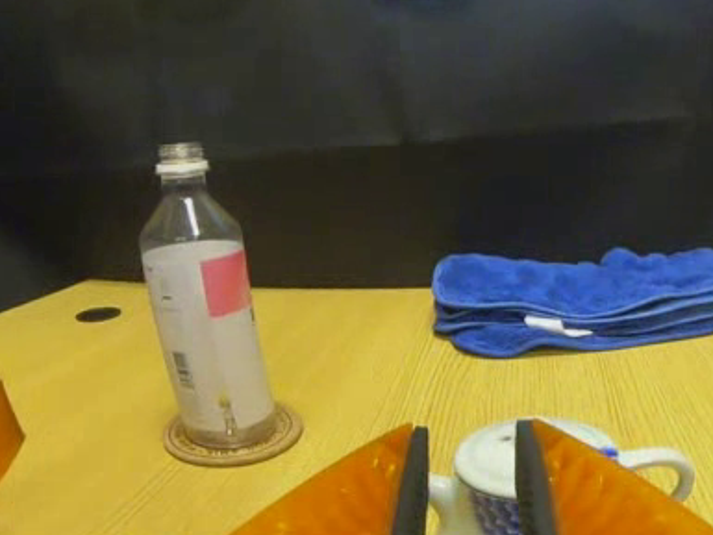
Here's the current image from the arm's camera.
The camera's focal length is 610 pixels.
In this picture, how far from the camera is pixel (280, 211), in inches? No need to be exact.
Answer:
28 in or so.
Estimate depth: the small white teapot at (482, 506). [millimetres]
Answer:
184 mm or so.
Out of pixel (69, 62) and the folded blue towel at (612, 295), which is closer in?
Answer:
the folded blue towel at (612, 295)
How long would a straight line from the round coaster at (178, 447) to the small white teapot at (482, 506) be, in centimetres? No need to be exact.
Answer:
About 23 cm.
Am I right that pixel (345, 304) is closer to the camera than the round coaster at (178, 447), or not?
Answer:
No.
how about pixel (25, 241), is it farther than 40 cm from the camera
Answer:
Yes.
